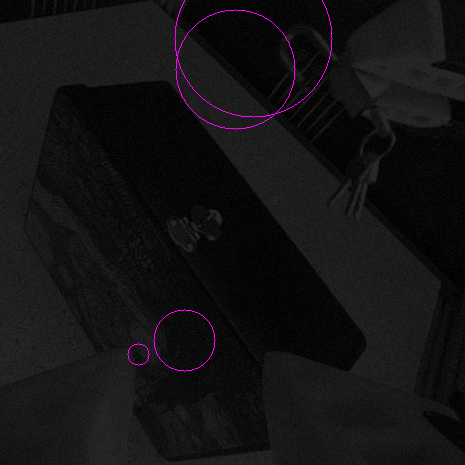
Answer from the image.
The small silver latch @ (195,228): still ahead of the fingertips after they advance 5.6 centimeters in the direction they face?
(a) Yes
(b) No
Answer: a
